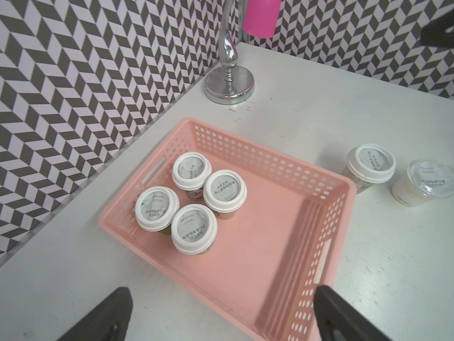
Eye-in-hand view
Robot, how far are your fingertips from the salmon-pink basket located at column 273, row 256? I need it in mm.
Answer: 269 millimetres.
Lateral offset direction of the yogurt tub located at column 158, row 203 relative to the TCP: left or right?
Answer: Left.
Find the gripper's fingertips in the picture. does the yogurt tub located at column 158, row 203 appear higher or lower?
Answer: Higher.
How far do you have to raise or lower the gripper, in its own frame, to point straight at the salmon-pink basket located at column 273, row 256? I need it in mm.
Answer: 170 millimetres down.
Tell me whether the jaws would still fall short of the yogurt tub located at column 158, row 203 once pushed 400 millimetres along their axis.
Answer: No.
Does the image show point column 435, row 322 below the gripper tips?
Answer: Yes.
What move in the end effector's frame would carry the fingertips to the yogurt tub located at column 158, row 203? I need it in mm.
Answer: 89 millimetres left / 88 millimetres down / 209 millimetres forward.
